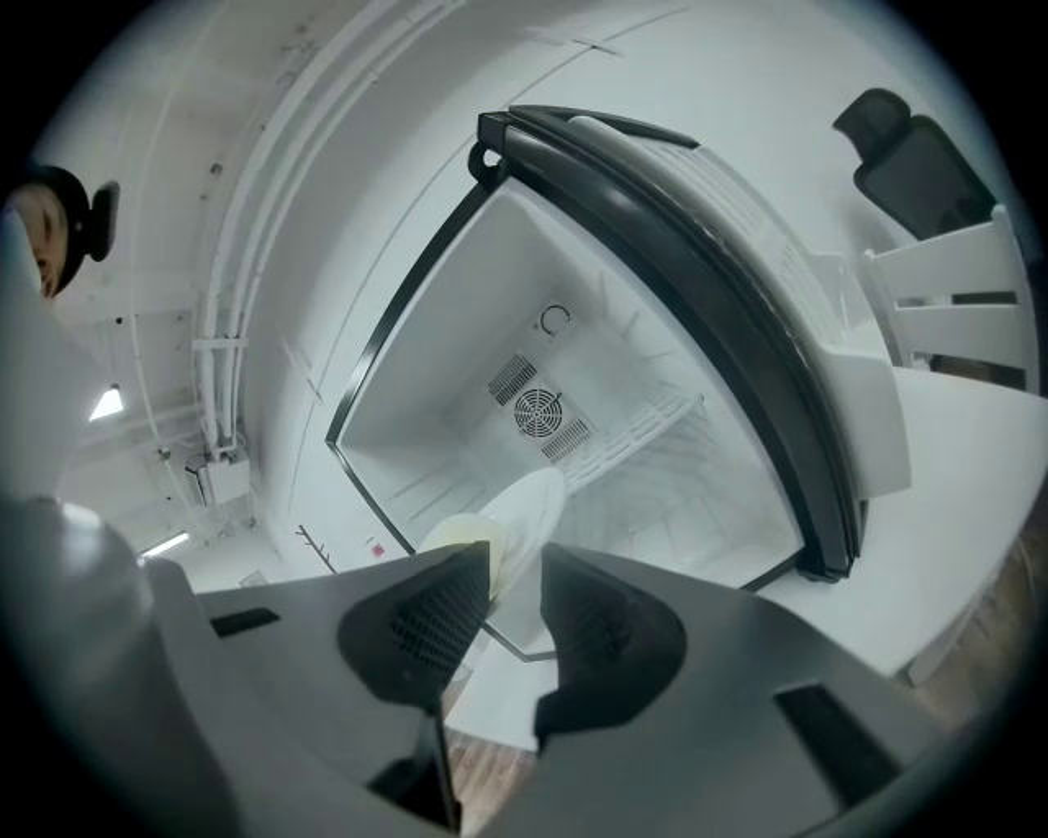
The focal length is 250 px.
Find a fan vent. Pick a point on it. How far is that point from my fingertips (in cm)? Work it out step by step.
Where the fingertips would meet: at (503, 536), depth: about 10.7 cm
Fan vent: at (536, 411), depth: about 39.8 cm
Forward = object depth - fingertip depth = 39.8 - 10.7 = 29.1 cm
Right of the fingertips: about 3.6 cm
Down from the fingertips: about -6.8 cm
Distance = sqrt(forward^2 + right^2 + down^2) = sqrt(29.1^2 + 3.6^2 + (-6.8)^2) = 30.1 cm
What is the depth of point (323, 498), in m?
1.625
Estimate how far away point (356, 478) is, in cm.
30.0
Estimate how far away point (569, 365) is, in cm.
37.4
